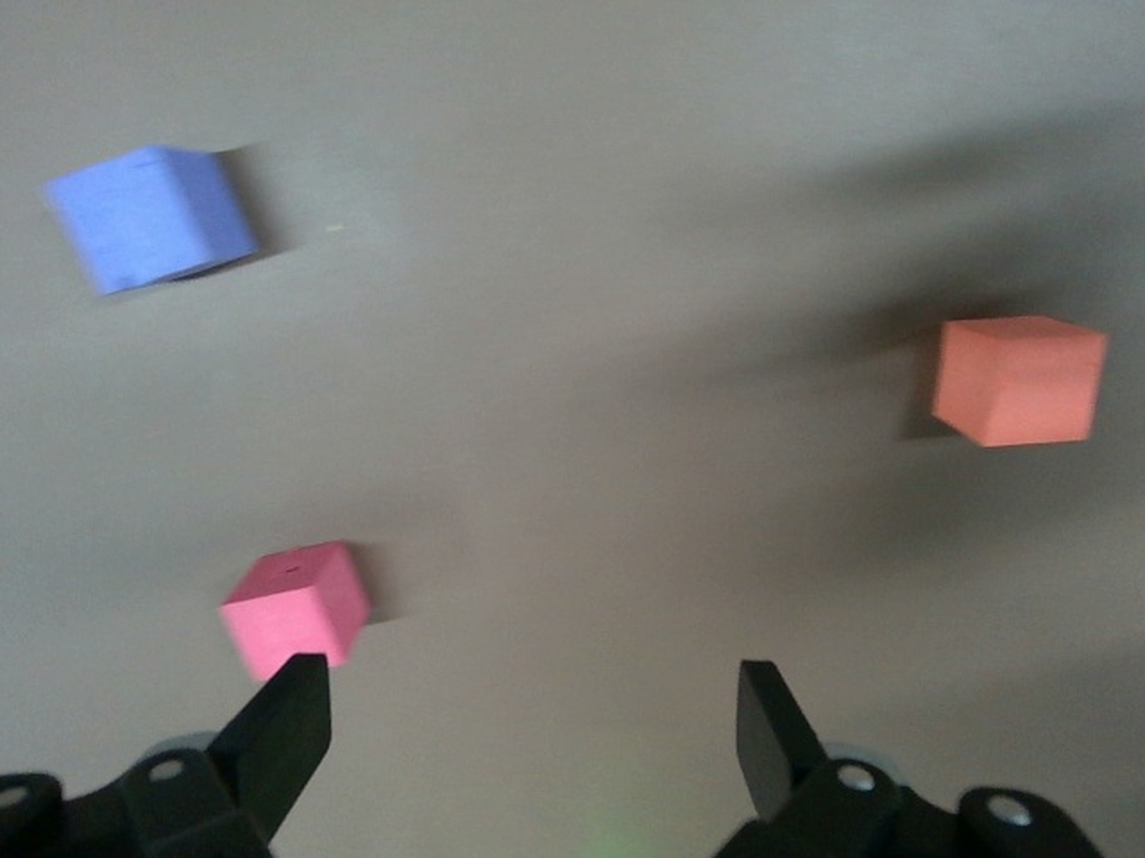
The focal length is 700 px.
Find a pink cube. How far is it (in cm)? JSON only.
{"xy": [296, 605], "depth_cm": 42.4}
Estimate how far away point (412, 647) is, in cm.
50.5
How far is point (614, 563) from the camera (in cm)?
48.5
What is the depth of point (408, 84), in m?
0.38
